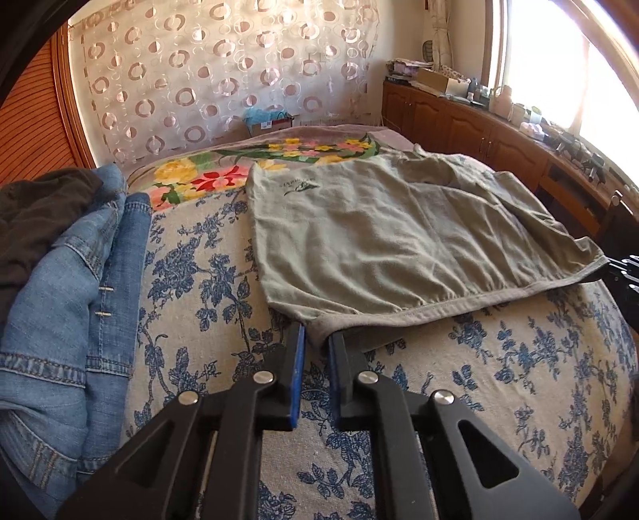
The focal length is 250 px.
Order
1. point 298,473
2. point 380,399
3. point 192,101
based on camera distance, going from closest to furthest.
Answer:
1. point 380,399
2. point 298,473
3. point 192,101

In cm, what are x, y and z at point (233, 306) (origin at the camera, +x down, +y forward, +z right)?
(2.9, 16.6, -6.0)

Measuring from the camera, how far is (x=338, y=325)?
0.128 m

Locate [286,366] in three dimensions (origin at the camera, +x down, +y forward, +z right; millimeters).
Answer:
(37, 85, -12)

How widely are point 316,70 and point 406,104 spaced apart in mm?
746

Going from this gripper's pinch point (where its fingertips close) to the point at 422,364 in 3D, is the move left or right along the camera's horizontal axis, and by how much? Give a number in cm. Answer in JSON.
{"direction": "right", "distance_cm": 6.6}

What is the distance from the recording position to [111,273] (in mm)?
135

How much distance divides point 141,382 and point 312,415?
119 millimetres

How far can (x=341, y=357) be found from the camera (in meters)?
0.091

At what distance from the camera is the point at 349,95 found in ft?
5.367

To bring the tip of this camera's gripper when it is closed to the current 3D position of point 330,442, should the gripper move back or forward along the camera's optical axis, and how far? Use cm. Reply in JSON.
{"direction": "back", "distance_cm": 2.4}

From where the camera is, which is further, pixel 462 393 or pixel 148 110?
pixel 148 110

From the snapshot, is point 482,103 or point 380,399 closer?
point 380,399

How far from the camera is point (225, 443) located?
0.157ft

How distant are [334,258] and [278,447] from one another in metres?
0.135

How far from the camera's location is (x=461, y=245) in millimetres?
189

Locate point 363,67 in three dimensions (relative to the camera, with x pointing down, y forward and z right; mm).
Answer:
(-1590, 1472, 365)

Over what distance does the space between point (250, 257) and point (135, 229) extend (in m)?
0.110

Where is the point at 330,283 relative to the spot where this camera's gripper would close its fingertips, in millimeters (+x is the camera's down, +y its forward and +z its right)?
(-23, 39, 9)

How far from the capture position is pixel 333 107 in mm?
1684

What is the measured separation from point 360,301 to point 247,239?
4.54 inches

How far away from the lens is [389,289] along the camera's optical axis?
0.160m

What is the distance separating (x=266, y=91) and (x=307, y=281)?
1.885 m

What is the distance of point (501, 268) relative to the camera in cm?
17.3

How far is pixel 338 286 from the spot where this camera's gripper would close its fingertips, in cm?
4.3

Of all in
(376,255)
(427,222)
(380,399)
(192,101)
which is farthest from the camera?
(192,101)

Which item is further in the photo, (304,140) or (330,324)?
(304,140)
